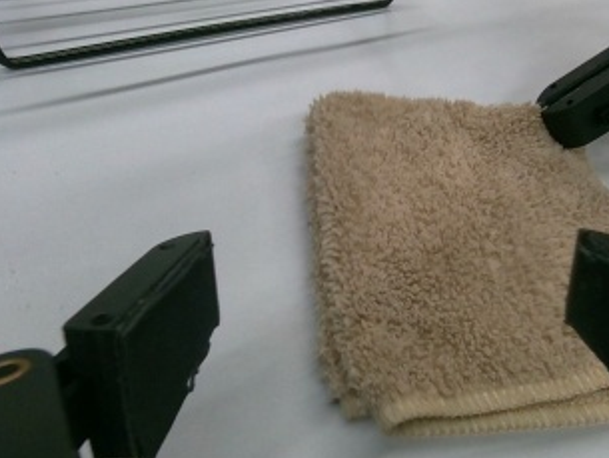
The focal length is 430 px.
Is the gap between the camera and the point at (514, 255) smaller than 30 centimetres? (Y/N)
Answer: Y
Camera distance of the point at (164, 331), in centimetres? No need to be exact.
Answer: 8 centimetres
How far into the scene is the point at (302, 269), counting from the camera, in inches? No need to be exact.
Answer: 6 inches
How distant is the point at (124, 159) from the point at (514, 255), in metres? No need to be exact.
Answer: 0.15 metres
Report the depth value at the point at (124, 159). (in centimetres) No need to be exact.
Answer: 17 centimetres
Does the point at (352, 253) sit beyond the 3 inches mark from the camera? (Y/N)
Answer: Y
